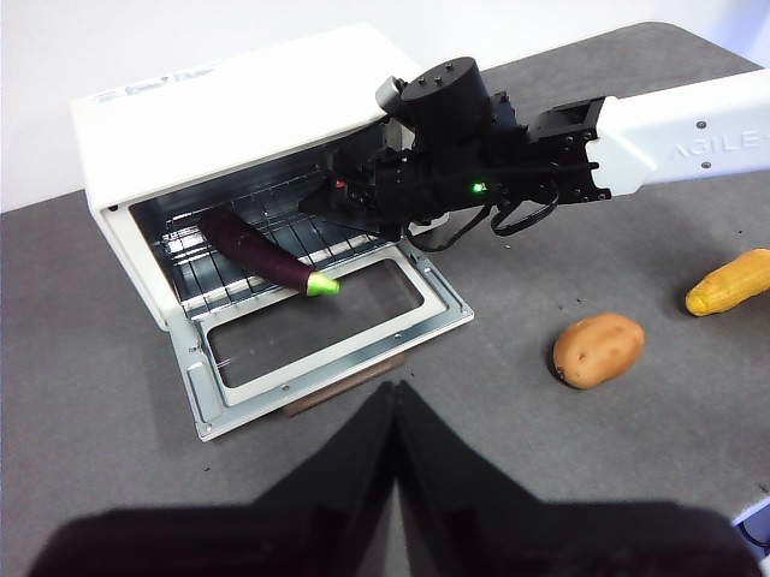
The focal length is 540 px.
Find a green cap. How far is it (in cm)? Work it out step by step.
Location: (319, 283)
Edges: (307, 283), (338, 283)
Size in the image = 338 − 307 = 31 px
True size ≈ 3.2 cm
Distance = focal length × true size ÷ size in the image = 540 × 3.2 ÷ 31 = 55.7 cm
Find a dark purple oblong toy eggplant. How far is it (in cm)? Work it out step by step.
Location: (238, 241)
Edges: (257, 273), (276, 245)
Size in the image = √((276 − 257)² + (273 − 245)²) = 34 px
True size ≈ 3.6 cm
Distance = focal length × true size ÷ size in the image = 540 × 3.6 ÷ 34 = 57.2 cm
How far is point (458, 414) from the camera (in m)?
0.54
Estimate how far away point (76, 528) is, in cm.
5.6
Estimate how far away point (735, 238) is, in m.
0.68
